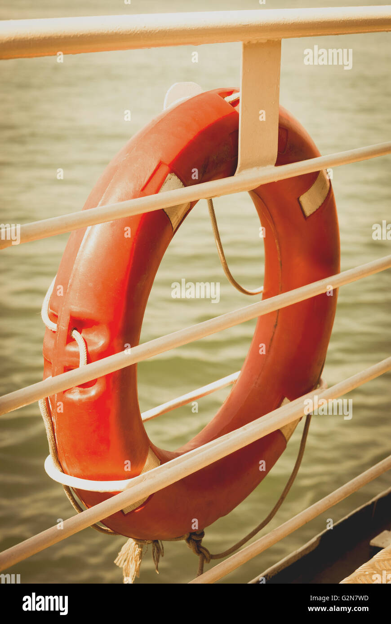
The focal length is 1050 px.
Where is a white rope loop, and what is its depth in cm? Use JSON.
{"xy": [54, 326], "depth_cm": 167.5}
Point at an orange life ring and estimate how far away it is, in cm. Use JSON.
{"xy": [122, 304], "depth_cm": 161.3}
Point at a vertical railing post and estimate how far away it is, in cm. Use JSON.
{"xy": [259, 104], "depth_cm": 151.3}
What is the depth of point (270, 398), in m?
1.99
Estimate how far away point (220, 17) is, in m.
1.36
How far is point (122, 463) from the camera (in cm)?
169.3
